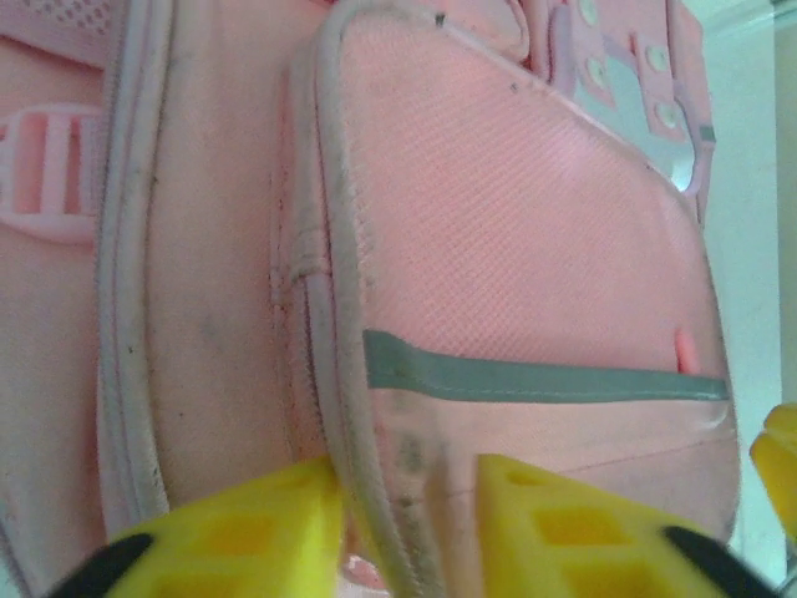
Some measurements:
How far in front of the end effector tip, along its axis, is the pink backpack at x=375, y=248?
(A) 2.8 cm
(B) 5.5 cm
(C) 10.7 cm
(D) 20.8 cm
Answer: A
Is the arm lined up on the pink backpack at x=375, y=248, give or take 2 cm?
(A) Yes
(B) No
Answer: B
